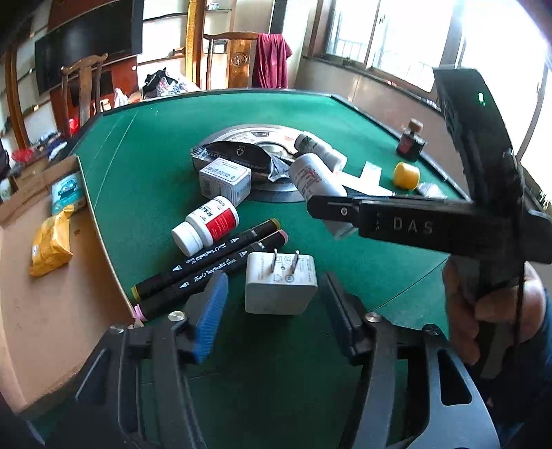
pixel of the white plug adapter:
x=279, y=283
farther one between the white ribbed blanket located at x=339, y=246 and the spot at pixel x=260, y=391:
not in this picture
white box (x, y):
x=224, y=179
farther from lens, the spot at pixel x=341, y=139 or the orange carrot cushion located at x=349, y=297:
not in the image
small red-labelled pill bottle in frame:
YES
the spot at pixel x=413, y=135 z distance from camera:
0.35 metres
